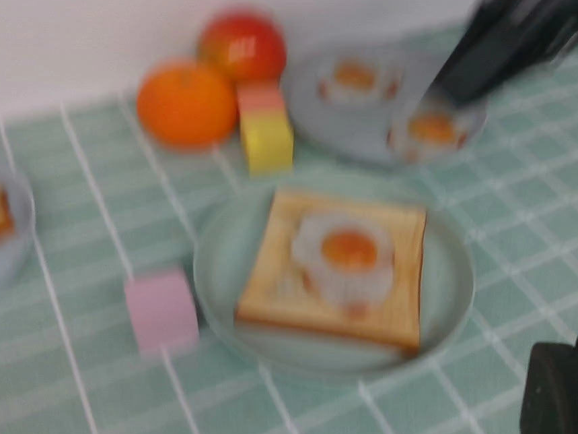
**Between pixel (366,137) and pixel (486,344), which is further from where the shot was taken?**
pixel (366,137)

**Is pixel (147,85) nearer the camera than pixel (72,422), or is it the reverse?**
pixel (72,422)

**How far is pixel (72,422) to pixel (194,94), in millimeters?**
256 mm

**Next, the distance between pixel (426,213) and pixel (465,255). (Unit: millimeters)**
44 mm

**From the camera, how far is pixel (465,255), in millimeters?**
436 mm

**How far would I have to move to get from pixel (486,344) to pixel (366,137) in a straight line, in millimeters?**
221 mm

**Give me the range from the camera to pixel (426,213). (Unit: millimeters)**
455 mm

**How far does the camera sit from pixel (194,94), in millimeters?**
485 mm

